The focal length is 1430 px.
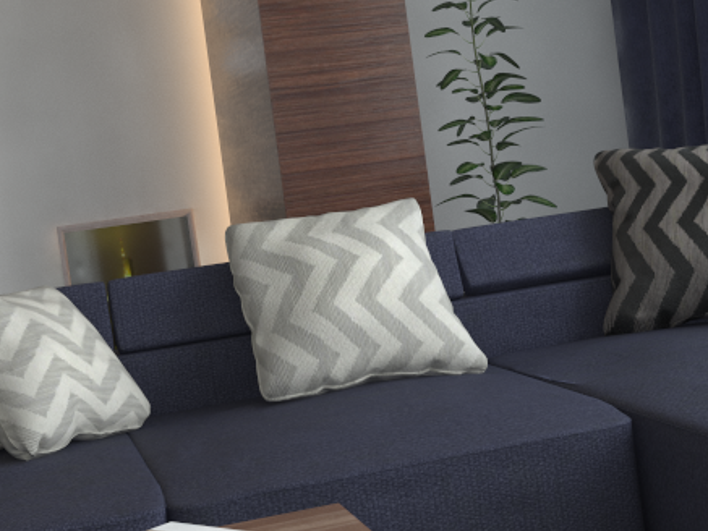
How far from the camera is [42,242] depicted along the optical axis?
17.2 feet

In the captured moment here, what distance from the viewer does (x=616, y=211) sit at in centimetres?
343

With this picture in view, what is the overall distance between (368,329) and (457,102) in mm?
2585

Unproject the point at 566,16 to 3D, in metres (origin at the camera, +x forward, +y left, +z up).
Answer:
(5.58, -0.84, 0.98)

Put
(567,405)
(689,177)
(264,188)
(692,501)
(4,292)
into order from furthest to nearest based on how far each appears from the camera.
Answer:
(4,292) > (264,188) > (689,177) > (567,405) > (692,501)

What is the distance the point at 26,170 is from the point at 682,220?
2731 millimetres

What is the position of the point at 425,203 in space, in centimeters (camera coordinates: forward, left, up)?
(438, -22, 19)

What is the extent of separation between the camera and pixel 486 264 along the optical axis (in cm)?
342

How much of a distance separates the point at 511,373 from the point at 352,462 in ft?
2.44

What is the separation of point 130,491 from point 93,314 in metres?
0.82

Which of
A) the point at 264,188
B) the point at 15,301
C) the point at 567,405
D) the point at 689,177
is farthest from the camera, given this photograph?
the point at 264,188

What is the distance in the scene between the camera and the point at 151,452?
276 centimetres

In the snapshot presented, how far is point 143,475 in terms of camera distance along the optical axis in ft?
8.42

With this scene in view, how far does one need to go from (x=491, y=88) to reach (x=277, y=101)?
41.0 inches

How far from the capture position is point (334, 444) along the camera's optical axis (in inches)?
100

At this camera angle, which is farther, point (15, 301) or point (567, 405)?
point (15, 301)

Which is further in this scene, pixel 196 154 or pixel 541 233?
pixel 196 154

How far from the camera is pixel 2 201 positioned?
17.0ft

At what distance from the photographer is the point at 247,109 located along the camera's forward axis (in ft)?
15.2

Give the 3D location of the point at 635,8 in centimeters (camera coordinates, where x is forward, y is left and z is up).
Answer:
(543, -108, 99)

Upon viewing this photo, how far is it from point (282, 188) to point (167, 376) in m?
1.18

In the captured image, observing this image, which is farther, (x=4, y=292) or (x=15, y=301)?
(x=4, y=292)

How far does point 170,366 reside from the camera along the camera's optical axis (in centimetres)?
320
